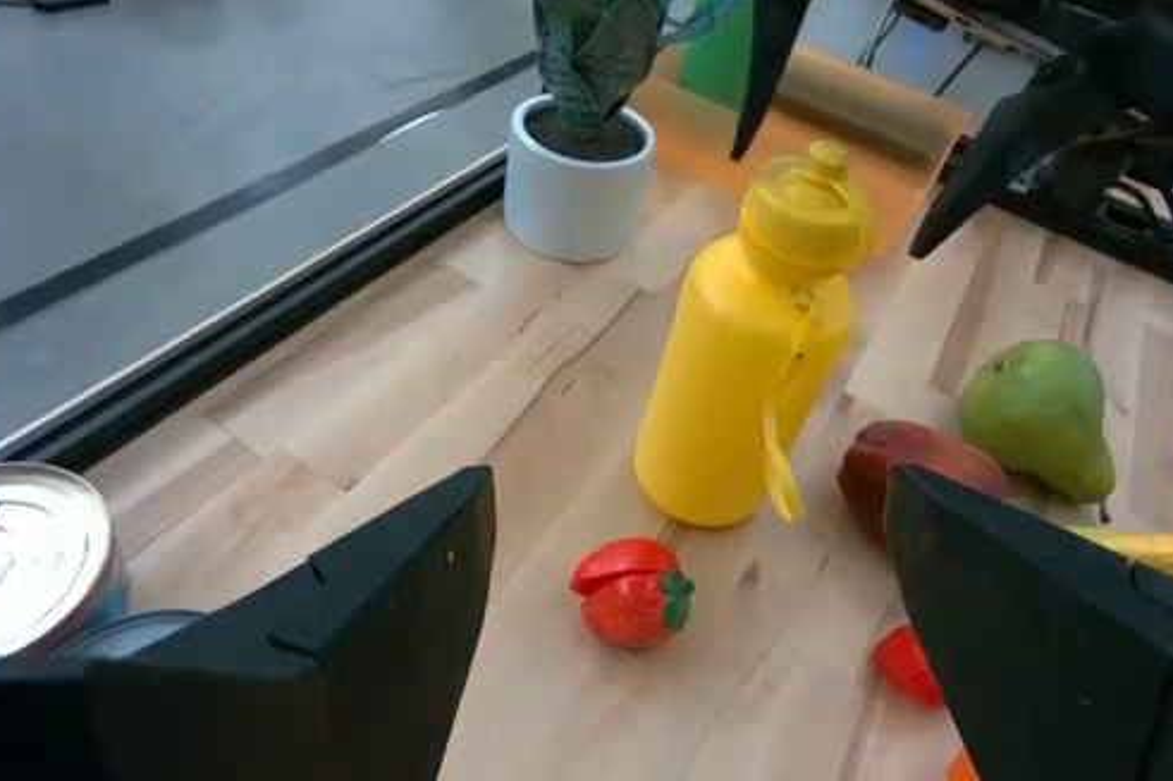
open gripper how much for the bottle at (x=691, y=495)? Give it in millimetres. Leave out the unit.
71

